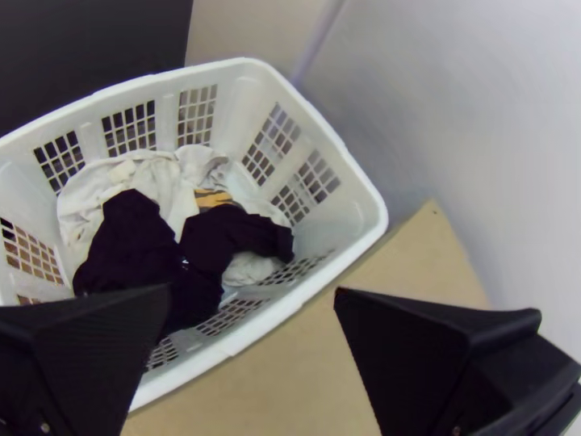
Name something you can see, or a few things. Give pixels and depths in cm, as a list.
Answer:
- near-black garment [134, 251]: 39.6 cm

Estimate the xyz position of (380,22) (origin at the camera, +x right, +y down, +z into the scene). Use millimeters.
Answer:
(196, -388, 438)

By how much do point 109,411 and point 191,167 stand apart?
1.824ft

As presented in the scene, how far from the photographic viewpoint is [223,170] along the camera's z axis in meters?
0.621

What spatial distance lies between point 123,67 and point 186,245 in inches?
33.34

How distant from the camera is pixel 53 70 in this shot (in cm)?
58.6

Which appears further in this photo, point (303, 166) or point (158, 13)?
point (158, 13)

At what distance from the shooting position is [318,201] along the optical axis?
52.7 centimetres

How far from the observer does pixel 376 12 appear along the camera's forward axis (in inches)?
16.91

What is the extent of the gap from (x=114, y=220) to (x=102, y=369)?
42.7 centimetres

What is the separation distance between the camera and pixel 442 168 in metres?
0.505

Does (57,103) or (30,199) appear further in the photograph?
(57,103)

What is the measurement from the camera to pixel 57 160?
34.1cm

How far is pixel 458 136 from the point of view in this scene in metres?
0.447

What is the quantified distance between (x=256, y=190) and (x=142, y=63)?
772mm

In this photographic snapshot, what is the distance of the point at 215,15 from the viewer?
72.1 cm

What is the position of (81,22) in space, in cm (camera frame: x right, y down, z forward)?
(-62.2, -63.4, 51.9)

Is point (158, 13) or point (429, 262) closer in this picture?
point (429, 262)
